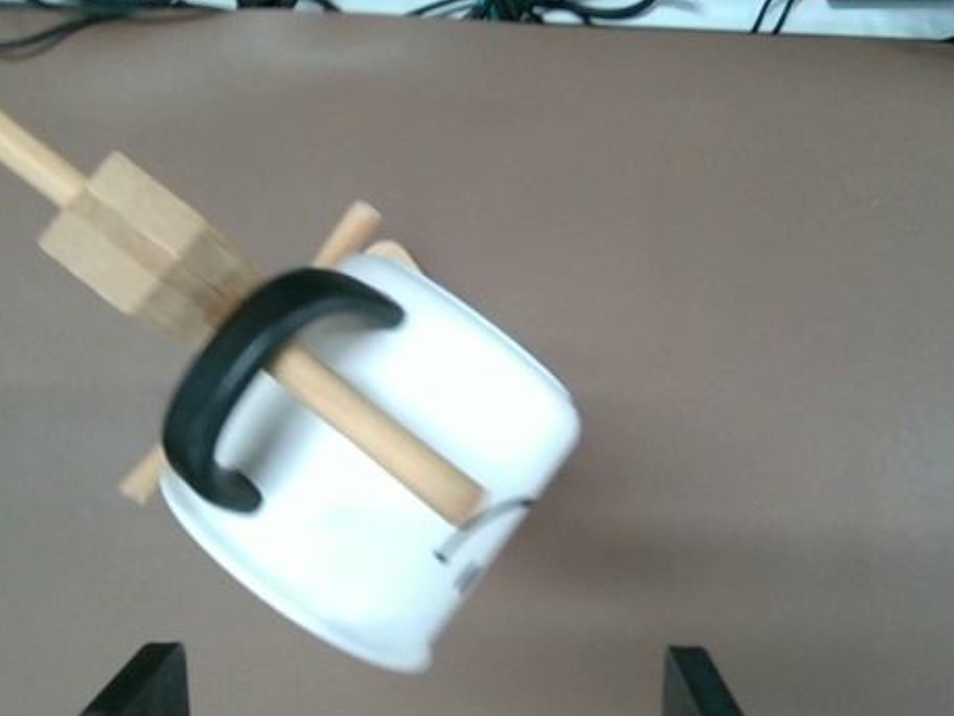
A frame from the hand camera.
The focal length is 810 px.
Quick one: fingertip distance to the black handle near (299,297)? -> About 88 mm.
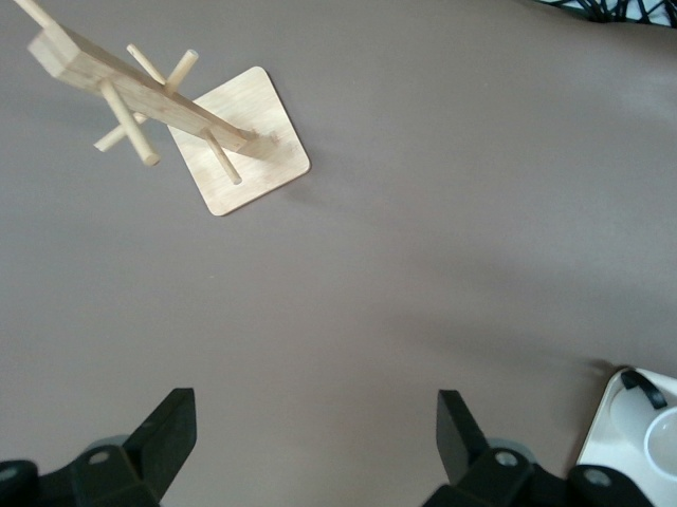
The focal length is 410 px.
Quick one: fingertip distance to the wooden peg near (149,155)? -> About 193 mm.
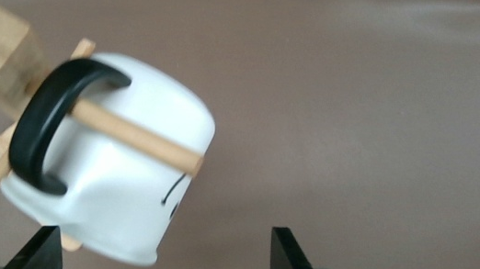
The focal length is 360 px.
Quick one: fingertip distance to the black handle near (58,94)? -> About 84 mm.
